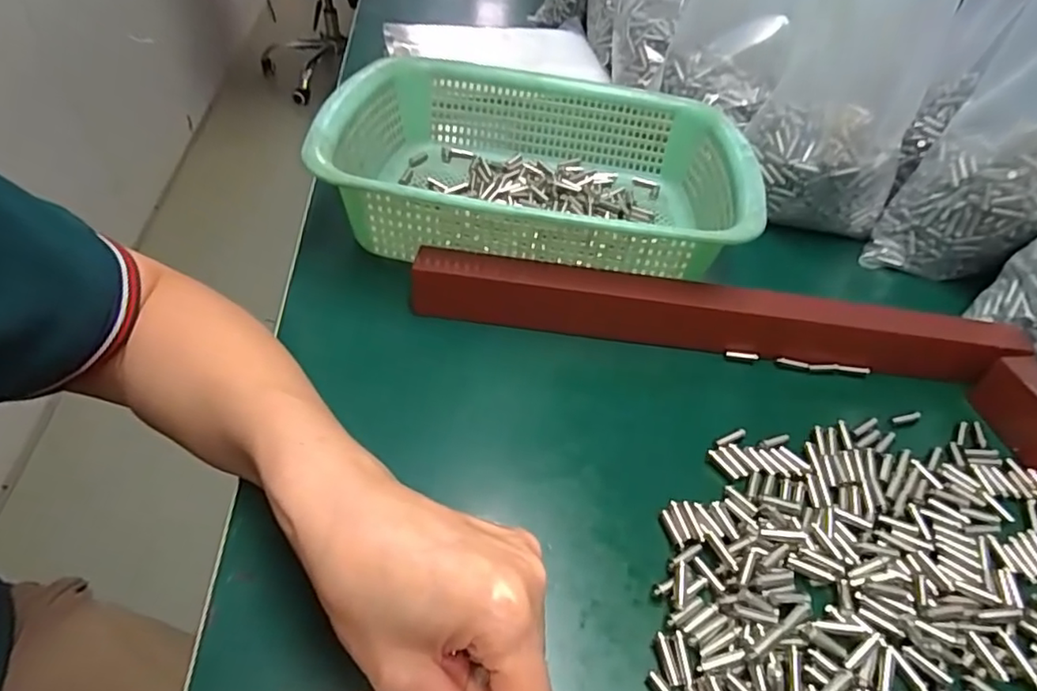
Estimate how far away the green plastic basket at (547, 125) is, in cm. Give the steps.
Edges: (302, 154), (766, 186)
Real span ≈ 35.0 cm
Span in pixels = √((766 − 302)² + (186 − 154)²) = 465 px
Focal length ≈ 590 px
Distance from the camera = focal length × real span ÷ span in pixels = 590 × 35.0 ÷ 465 = 44.4 cm
